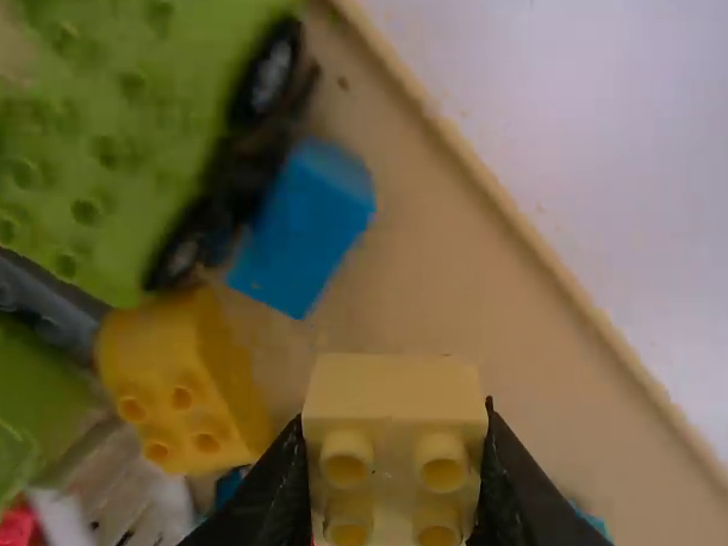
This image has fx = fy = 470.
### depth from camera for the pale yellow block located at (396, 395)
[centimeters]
About 8.6 cm

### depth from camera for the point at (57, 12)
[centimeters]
About 9.7 cm

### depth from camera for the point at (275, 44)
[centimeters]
About 9.6 cm

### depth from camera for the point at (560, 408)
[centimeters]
About 14.2 cm

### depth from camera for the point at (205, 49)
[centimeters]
About 9.3 cm

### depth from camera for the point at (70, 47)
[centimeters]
About 9.9 cm

